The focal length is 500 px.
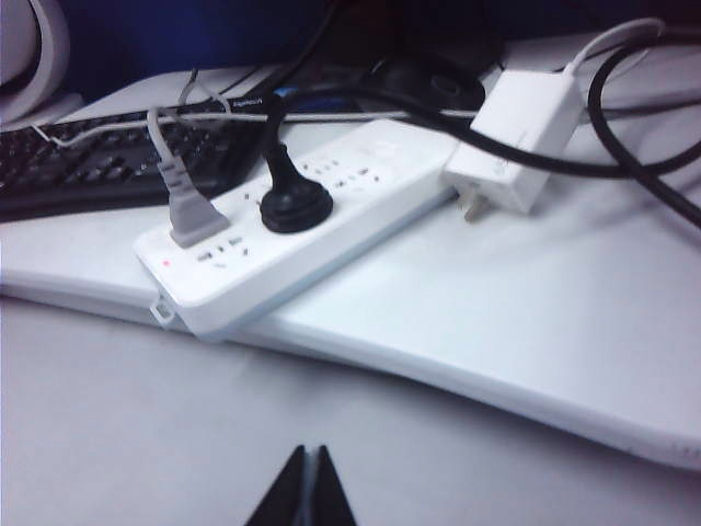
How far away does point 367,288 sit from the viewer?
0.24 m

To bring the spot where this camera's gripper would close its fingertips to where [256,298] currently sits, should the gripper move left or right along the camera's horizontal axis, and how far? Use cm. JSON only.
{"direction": "left", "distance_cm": 3.8}

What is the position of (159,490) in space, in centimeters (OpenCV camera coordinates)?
(-9.5, 11.1, 24.2)

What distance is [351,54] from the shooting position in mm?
519

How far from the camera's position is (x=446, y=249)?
255 millimetres

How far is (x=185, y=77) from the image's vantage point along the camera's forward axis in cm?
72.0

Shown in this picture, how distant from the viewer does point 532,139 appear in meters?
0.24

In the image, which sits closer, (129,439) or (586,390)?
(586,390)

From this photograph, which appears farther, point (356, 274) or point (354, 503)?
point (356, 274)

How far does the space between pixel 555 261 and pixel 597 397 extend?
76 millimetres

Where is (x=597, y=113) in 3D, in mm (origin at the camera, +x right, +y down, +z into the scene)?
(119, -73, 248)

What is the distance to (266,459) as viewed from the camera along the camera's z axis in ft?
0.80

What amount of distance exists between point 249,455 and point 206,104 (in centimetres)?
34.8

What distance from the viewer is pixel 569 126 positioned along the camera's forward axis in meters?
0.26

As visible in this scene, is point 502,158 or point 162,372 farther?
point 162,372

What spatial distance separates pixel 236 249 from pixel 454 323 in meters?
0.11

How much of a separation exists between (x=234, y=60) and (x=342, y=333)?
1.920 ft

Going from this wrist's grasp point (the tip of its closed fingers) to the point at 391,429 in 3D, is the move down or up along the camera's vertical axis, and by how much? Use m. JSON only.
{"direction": "down", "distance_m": 0.045}

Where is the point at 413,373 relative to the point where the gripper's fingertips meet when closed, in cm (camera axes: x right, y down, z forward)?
(3.2, 0.9, 11.1)

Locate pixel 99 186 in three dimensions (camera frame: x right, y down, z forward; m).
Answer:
(-0.198, -0.057, 0.385)

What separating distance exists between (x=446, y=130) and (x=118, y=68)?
0.75m

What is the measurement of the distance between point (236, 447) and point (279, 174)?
139 mm

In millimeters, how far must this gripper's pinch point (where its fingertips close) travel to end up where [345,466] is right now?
149

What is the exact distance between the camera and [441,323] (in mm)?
213

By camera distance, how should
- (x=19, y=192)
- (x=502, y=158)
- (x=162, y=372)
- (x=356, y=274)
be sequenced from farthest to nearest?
1. (x=19, y=192)
2. (x=162, y=372)
3. (x=356, y=274)
4. (x=502, y=158)

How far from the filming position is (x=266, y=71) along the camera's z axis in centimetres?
65.4

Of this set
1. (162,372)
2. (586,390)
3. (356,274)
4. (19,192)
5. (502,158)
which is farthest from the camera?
(19,192)
